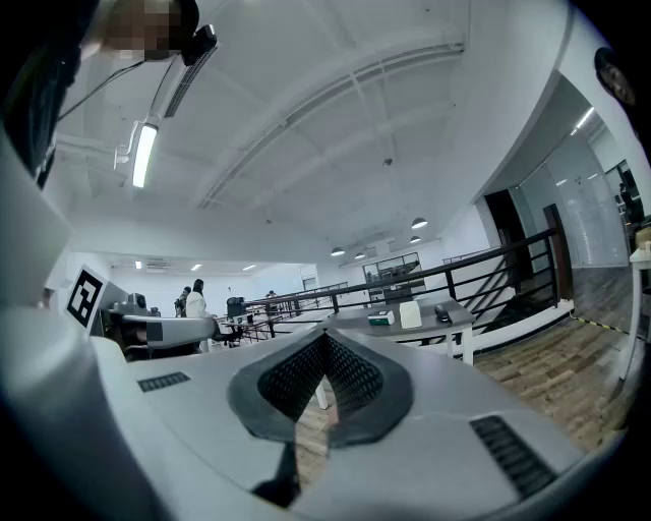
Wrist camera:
Depth estimate for the packet at [381, 319], please. Use a full sentence.
Relative to the camera, the packet at [381, 319] sits at a depth of 1.0 metres.
How do pixel [233, 251] and pixel [328, 138] compare, which is closer to the camera? Use a full sentence.
Pixel [233, 251] and pixel [328, 138] differ in depth, and the closer of them is pixel [328, 138].
Report the depth value at pixel [433, 139]. Tell me briefly.
The picture puts pixel [433, 139] at a depth of 2.6 metres.
From the camera, how far is pixel [252, 143]? Tell me briefly.
The distance from the camera to pixel [252, 143] is 2.0 metres.
